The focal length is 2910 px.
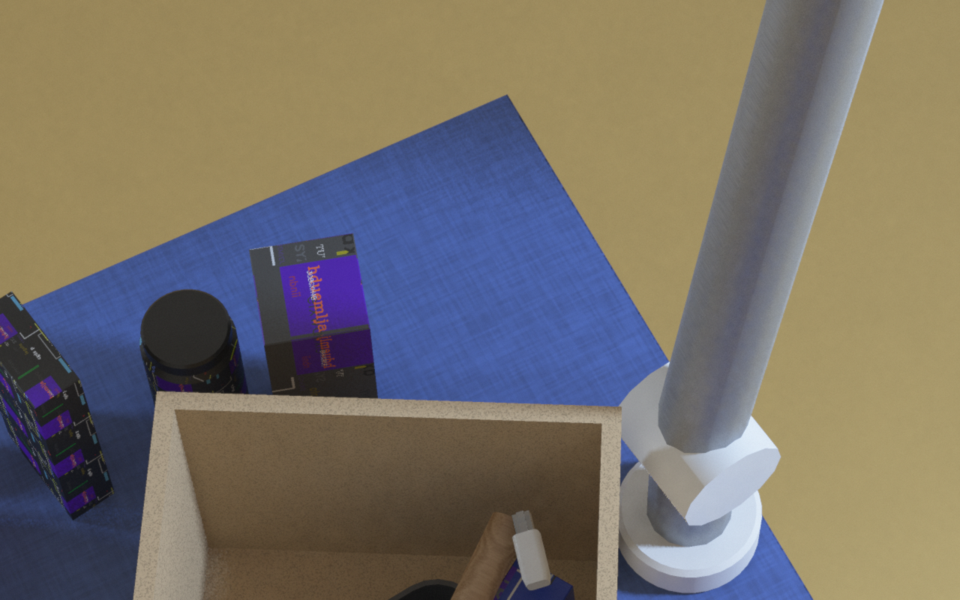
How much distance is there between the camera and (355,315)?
1.931m

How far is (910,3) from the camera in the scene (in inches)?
130.27

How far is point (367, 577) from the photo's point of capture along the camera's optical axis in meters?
2.049

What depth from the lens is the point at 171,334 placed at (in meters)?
2.011

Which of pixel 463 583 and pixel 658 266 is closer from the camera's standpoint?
pixel 463 583

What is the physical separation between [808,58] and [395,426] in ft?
1.489

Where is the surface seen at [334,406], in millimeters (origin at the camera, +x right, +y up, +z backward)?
(-94, -69, -1872)

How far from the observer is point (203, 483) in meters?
1.969

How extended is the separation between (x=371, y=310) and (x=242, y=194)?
3.511ft

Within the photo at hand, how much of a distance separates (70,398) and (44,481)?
162 millimetres

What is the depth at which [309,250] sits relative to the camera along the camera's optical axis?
195.6cm

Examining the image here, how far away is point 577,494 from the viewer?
1.957 meters

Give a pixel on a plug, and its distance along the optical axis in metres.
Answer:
[530,552], 1.876 metres

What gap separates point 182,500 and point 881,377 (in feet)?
4.301

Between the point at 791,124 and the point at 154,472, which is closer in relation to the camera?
the point at 791,124

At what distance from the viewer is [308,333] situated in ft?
6.316

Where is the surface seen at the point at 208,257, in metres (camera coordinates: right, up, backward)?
(-0.204, 0.032, -2.182)

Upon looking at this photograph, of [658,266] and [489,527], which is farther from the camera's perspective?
[658,266]
